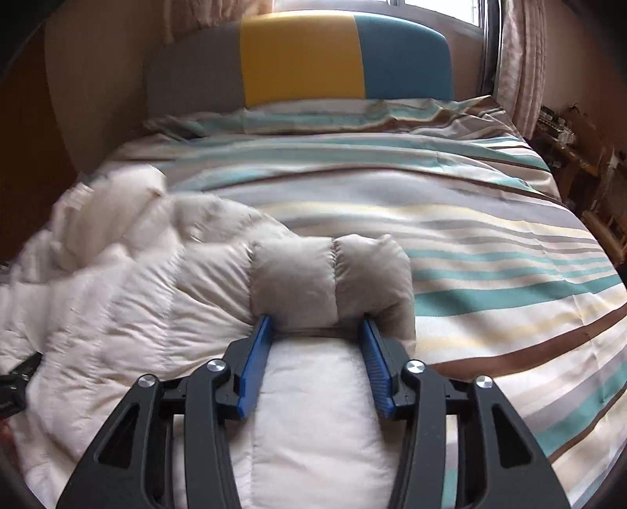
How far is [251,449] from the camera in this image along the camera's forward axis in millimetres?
70

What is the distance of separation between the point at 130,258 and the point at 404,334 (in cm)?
20.0

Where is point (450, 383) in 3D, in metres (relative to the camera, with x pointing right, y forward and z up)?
(0.051, 0.071, -0.045)

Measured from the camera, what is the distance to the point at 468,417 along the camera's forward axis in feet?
0.188

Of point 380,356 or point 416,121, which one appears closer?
point 380,356

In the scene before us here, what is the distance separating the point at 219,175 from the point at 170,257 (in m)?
0.243

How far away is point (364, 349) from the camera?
10.7 centimetres

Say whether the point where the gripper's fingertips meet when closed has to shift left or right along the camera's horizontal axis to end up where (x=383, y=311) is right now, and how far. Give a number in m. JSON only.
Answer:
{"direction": "right", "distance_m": 0.034}

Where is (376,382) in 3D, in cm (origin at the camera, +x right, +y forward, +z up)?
(2.5, 8.6, -4.8)

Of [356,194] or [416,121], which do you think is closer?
[356,194]

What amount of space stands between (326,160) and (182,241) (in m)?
0.279

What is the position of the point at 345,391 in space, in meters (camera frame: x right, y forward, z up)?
(0.014, 0.092, -0.055)

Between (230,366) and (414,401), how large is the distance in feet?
0.210

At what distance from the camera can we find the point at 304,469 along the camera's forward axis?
0.062 metres

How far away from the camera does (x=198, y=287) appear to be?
13.4 cm

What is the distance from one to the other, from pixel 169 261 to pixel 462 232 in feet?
0.761

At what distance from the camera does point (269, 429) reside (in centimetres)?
7.8

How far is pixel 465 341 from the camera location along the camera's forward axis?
124 millimetres

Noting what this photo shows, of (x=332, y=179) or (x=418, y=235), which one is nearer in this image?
(x=418, y=235)

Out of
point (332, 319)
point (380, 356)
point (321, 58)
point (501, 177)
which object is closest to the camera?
point (380, 356)

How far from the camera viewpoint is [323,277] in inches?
4.95

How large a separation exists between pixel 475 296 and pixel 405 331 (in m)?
0.074

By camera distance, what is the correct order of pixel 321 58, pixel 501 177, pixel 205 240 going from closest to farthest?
pixel 205 240, pixel 501 177, pixel 321 58

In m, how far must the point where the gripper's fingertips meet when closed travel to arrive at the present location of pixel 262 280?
0.039

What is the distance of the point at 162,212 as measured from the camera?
176mm

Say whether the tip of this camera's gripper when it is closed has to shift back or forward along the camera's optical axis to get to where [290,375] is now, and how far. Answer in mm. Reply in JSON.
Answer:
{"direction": "back", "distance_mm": 28}

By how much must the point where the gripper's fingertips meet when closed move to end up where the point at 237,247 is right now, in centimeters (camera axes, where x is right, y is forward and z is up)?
(-4.8, 1.6, 4.5)
